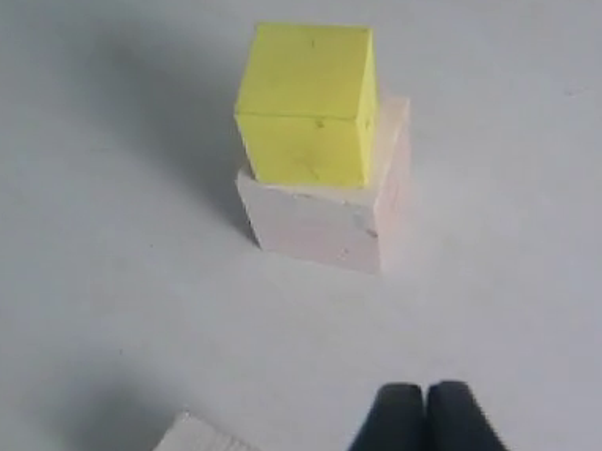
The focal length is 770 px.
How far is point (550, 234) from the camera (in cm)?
50.0
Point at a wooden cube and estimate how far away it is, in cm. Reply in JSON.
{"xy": [325, 224], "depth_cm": 45.4}
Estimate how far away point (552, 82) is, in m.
0.56
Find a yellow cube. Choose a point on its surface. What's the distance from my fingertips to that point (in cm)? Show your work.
Where the fingertips would meet: pixel (425, 444), depth ≈ 12.0 cm
Yellow cube: pixel (308, 104), depth ≈ 38.0 cm
Ahead = object depth − fingertip depth = 38.0 − 12.0 = 26.0 cm
Right of the fingertips ≈ -5.4 cm
Down from the fingertips ≈ -9.3 cm
Distance = √(ahead² + right² + down²) = √(26.0² + (-5.4)² + (-9.3)²) = 28.1 cm
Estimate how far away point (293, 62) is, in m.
0.39
